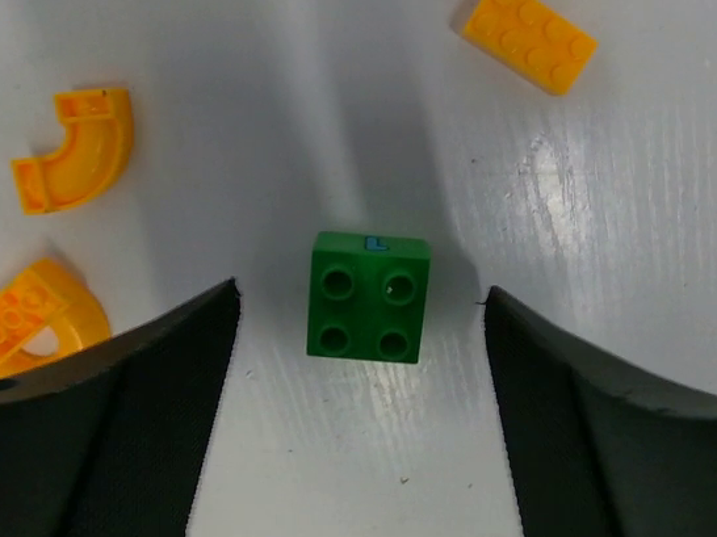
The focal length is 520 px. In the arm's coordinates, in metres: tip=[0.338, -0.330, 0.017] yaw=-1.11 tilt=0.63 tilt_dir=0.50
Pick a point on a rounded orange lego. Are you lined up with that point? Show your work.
Rounded orange lego: at (20, 321)
Spot straight below the gripper: (358, 295)
Error right in the picture ~ -0.101 m
Error up in the picture ~ -0.009 m
Picture right, in the arm's axes = (cos(yaw), sin(yaw)) = (cos(-1.11), sin(-1.11)) = (0.445, -0.896)
Picture up, in the arm's axes = (-sin(yaw), cos(yaw)) = (0.896, 0.445)
Move = error right * picture right + error up * picture up = -0.101 * (0.445, -0.896) + (-0.009) * (0.896, 0.445) = (-0.053, 0.086) m
Goal = tip + move = (0.338, -0.330) + (-0.053, 0.086) = (0.285, -0.244) m
Distance to move = sqrt((-0.053)**2 + 0.086**2) = 0.101 m
Lined up (within 0.02 m)? 0.101 >= 0.02, so no
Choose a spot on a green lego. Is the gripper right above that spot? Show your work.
Green lego: at (369, 300)
Spot straight below the gripper: (358, 295)
Error right in the picture ~ 0.004 m
Error up in the picture ~ 0.004 m
Picture right, in the arm's axes = (cos(yaw), sin(yaw)) = (cos(-1.11), sin(-1.11)) = (0.445, -0.896)
Picture up, in the arm's axes = (-sin(yaw), cos(yaw)) = (0.896, 0.445)
Move = error right * picture right + error up * picture up = 0.004 * (0.445, -0.896) + 0.004 * (0.896, 0.445) = (0.005, -0.002) m
Goal = tip + move = (0.338, -0.330) + (0.005, -0.002) = (0.343, -0.332) m
Distance to move = sqrt(0.005**2 + (-0.002)**2) = 0.005 m
Lined up (within 0.02 m)? 0.005 < 0.02, so yes
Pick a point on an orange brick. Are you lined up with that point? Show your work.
Orange brick: at (528, 34)
Spot straight below the gripper: (358, 295)
Error right in the picture ~ 0.044 m
Error up in the picture ~ 0.072 m
Picture right, in the arm's axes = (cos(yaw), sin(yaw)) = (cos(-1.11), sin(-1.11)) = (0.445, -0.896)
Picture up, in the arm's axes = (-sin(yaw), cos(yaw)) = (0.896, 0.445)
Move = error right * picture right + error up * picture up = 0.044 * (0.445, -0.896) + 0.072 * (0.896, 0.445) = (0.084, -0.007) m
Goal = tip + move = (0.338, -0.330) + (0.084, -0.007) = (0.422, -0.337) m
Distance to move = sqrt(0.084**2 + (-0.007)**2) = 0.084 m
Lined up (within 0.02 m)? 0.084 >= 0.02, so no
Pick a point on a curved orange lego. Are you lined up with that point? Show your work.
Curved orange lego: at (75, 152)
Spot straight below the gripper: (358, 295)
Error right in the picture ~ -0.079 m
Error up in the picture ~ 0.040 m
Picture right, in the arm's axes = (cos(yaw), sin(yaw)) = (cos(-1.11), sin(-1.11)) = (0.445, -0.896)
Picture up, in the arm's axes = (-sin(yaw), cos(yaw)) = (0.896, 0.445)
Move = error right * picture right + error up * picture up = -0.079 * (0.445, -0.896) + 0.040 * (0.896, 0.445) = (0.001, 0.089) m
Goal = tip + move = (0.338, -0.330) + (0.001, 0.089) = (0.339, -0.241) m
Distance to move = sqrt(0.001**2 + 0.089**2) = 0.089 m
Lined up (within 0.02 m)? 0.089 >= 0.02, so no
